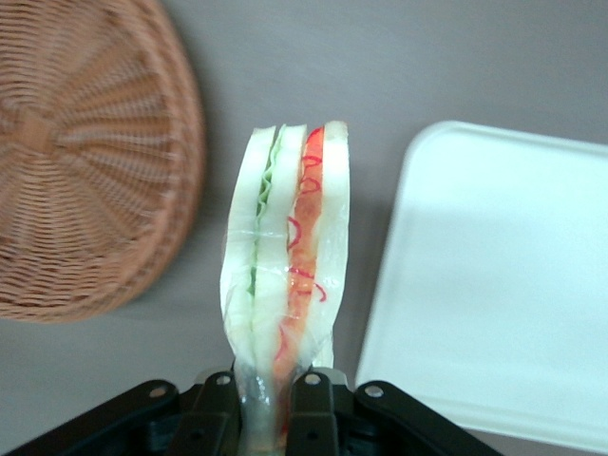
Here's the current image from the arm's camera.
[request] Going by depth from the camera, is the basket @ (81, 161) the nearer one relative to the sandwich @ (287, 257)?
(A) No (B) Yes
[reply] (A)
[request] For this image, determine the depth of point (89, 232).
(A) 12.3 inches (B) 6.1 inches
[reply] (A)
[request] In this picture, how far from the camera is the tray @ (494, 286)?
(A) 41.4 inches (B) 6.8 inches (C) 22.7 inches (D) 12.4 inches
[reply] (D)
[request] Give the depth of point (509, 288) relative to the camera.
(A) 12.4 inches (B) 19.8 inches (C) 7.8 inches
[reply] (A)
